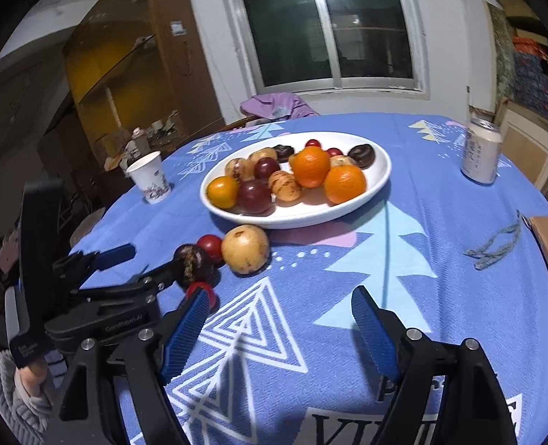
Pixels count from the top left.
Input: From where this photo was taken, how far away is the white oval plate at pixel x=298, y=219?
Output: 0.195 m
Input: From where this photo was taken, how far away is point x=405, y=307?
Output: 0.138 m
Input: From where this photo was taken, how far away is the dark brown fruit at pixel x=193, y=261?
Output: 0.182 m
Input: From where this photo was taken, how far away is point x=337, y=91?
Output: 1.173 m
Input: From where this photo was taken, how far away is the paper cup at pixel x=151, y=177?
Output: 0.359 m
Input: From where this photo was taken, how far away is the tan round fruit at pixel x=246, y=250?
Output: 0.188 m
